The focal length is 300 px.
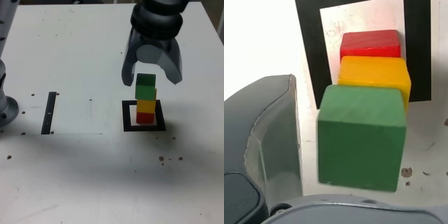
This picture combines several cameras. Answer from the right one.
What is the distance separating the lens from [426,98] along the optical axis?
10.24 inches

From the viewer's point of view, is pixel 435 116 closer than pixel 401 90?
No

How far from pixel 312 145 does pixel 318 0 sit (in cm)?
13.8

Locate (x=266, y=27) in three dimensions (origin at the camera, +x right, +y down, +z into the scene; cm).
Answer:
(-5.7, -7.0, 24.0)

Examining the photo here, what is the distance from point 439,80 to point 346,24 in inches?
3.42

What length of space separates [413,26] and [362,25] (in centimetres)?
3.7

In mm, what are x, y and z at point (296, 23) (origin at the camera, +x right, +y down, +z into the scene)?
(-32, -72, 237)

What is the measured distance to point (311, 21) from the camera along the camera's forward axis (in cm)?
23.5

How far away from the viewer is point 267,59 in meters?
0.255

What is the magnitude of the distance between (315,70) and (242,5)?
0.081 m

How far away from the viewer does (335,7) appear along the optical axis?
0.750ft

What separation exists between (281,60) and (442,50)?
12.9 cm

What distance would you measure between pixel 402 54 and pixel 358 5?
0.171ft

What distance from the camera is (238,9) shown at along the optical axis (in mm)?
234

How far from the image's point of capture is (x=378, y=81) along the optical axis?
0.169 m

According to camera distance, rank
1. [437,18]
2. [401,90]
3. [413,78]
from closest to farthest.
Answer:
1. [401,90]
2. [437,18]
3. [413,78]

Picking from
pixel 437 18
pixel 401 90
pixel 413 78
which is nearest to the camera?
pixel 401 90

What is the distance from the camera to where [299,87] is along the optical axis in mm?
266

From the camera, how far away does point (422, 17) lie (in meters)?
0.228

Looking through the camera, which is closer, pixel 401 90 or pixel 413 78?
pixel 401 90

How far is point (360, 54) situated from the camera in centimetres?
20.3

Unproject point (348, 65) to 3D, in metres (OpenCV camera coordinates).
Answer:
(0.007, -0.029, 0.188)
